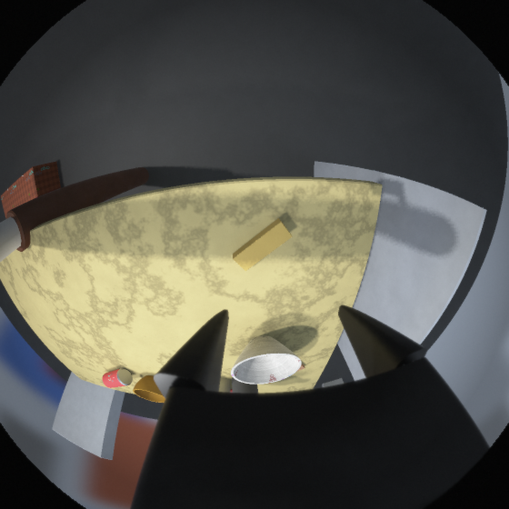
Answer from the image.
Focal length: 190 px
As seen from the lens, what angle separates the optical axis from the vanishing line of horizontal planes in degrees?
About 60 degrees.
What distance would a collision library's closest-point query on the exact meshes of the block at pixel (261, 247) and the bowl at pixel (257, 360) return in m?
About 0.135 meters.
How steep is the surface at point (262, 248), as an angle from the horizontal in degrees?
About 0 degrees.
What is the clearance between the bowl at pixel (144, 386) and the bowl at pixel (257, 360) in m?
About 0.253 meters.
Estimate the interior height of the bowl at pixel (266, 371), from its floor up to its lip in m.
About 0.061 meters.
